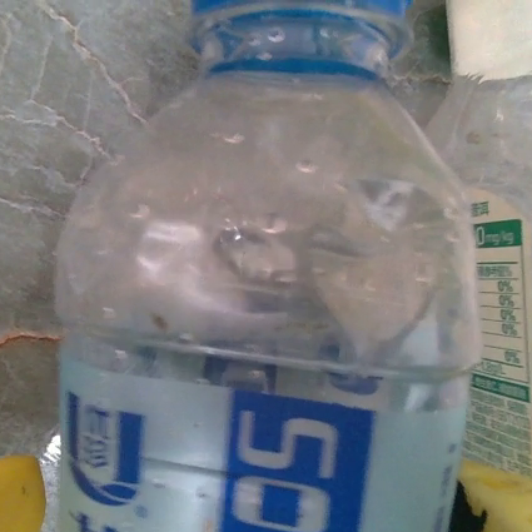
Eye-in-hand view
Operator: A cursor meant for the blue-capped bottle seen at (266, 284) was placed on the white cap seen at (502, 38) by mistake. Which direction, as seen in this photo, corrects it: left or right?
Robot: Left.
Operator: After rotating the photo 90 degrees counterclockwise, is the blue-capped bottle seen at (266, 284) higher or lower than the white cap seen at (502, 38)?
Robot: Lower.
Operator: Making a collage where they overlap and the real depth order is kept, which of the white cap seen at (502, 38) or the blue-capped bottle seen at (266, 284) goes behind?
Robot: The white cap.
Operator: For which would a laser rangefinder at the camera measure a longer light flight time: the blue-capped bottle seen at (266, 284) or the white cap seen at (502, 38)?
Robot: The white cap.
